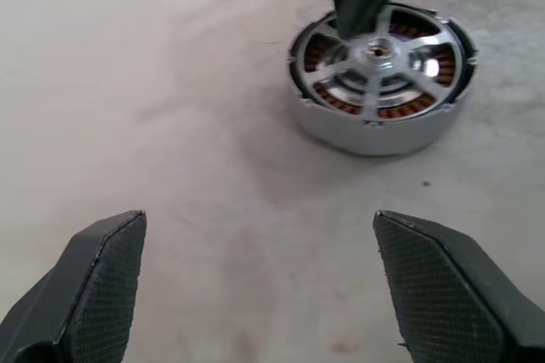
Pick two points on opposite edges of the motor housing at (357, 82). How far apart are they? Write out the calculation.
Physical size ≈ 7.3 cm
Endpoints: (293, 89), (474, 70)
Size in pixels = √((474 - 293)² + (89 - 70)²) = 182 px
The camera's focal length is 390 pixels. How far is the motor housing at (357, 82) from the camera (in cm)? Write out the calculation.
Distance from the camera = focal length · physical size / size in pixels = 390 · 7.3 / 182 = 15.6 cm
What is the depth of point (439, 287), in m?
0.073
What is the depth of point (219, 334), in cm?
15.3
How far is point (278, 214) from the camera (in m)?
0.174
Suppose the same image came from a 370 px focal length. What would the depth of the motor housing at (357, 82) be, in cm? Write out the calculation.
Distance from the camera = focal length · physical size / size in pixels = 370 · 7.3 / 182 = 14.8 cm
